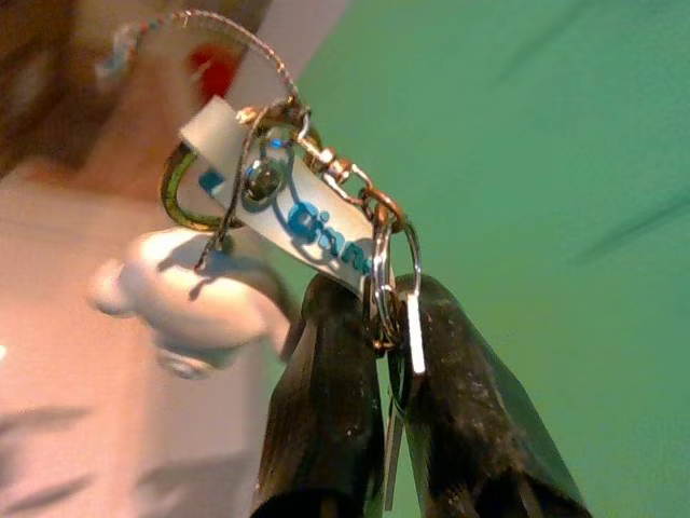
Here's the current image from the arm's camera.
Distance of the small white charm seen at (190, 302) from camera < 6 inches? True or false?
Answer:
true
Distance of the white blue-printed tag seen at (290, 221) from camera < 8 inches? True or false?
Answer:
true
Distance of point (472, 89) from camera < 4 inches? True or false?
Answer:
false
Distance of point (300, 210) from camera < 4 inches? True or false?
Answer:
true
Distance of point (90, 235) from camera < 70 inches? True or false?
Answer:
true
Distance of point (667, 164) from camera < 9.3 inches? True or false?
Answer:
true
